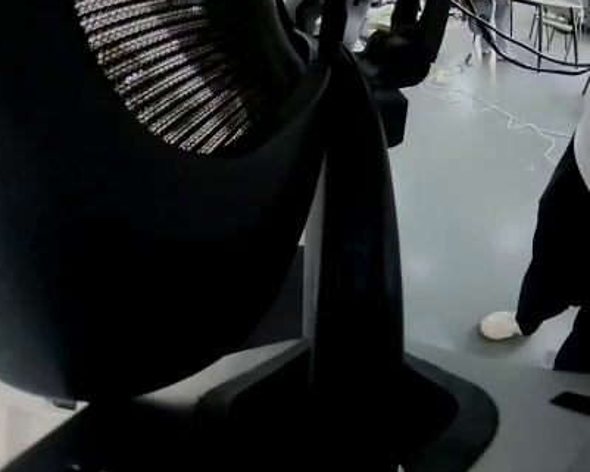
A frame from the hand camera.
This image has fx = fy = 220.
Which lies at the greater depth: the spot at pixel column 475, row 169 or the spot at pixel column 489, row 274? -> The spot at pixel column 475, row 169
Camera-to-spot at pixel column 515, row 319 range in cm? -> Approx. 52.9 centimeters
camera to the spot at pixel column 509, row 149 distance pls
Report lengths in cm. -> Approx. 87.2 centimeters
